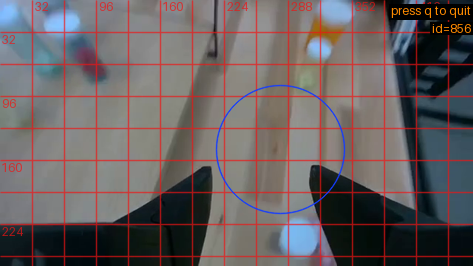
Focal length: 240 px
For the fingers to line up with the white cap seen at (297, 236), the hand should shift 1.2 inches right.
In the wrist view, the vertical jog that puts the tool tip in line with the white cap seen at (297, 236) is 2.8 inches down.
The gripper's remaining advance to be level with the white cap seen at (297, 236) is 1.6 inches.
